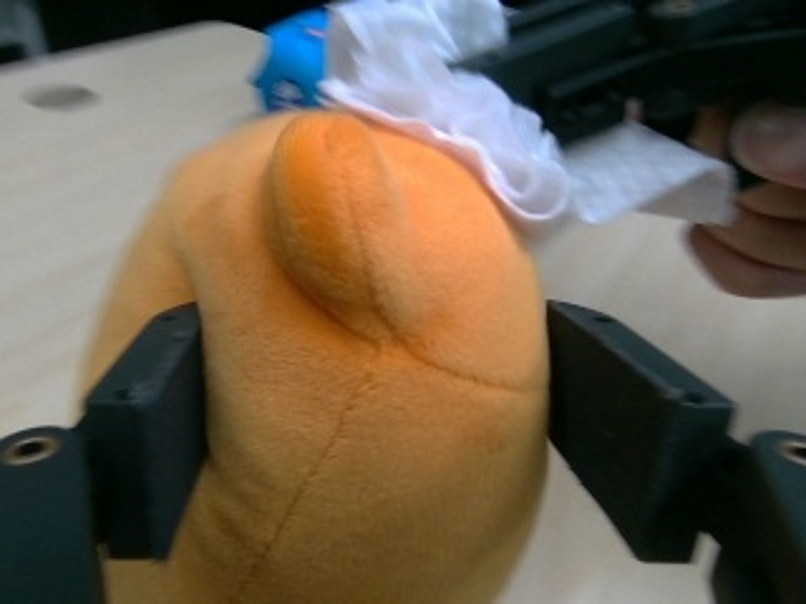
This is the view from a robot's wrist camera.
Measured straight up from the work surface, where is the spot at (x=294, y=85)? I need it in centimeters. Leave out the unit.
4.3
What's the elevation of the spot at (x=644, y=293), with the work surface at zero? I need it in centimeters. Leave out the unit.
0.0
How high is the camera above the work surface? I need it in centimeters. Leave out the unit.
17.6
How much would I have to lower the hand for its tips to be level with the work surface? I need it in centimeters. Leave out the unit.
9.6
